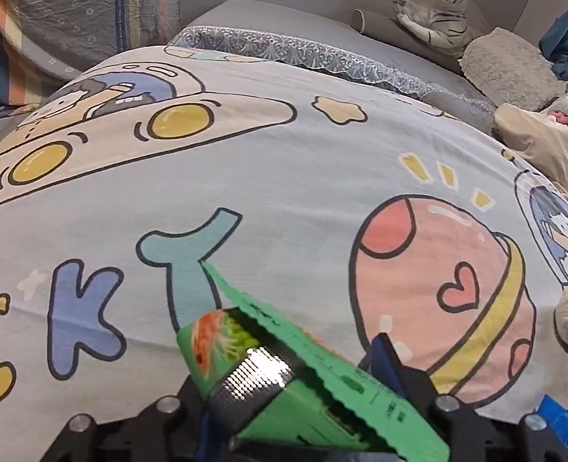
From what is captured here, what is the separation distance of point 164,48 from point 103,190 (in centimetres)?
30.7

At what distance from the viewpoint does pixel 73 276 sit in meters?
0.120

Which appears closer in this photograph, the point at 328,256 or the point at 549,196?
the point at 328,256

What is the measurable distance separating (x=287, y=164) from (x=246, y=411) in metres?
0.159

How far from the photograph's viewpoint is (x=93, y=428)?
0.194 feet

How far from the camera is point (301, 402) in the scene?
0.223ft

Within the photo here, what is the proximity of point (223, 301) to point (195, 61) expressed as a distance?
0.299 meters

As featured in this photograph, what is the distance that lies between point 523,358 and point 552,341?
4.9 centimetres

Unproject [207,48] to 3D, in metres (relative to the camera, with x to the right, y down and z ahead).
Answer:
(-0.275, -0.643, 0.941)

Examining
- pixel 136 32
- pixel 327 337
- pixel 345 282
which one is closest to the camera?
pixel 327 337

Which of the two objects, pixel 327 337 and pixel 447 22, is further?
pixel 447 22

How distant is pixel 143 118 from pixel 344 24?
188.7 centimetres

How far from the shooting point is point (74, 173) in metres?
0.162

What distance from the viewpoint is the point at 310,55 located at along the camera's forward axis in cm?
97.8

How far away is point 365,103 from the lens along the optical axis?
30.2 cm

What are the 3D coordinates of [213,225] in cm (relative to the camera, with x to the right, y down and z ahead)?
(-3.6, -0.3, 15.6)

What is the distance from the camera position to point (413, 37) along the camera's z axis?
1.471 m

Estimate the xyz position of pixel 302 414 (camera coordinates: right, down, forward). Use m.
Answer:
(0.004, 0.045, 0.067)

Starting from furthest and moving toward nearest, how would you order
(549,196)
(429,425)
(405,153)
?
(549,196) > (405,153) > (429,425)

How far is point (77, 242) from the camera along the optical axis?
0.434ft

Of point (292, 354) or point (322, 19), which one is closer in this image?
point (292, 354)

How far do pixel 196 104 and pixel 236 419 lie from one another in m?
0.231

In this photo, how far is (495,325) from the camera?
15.2cm
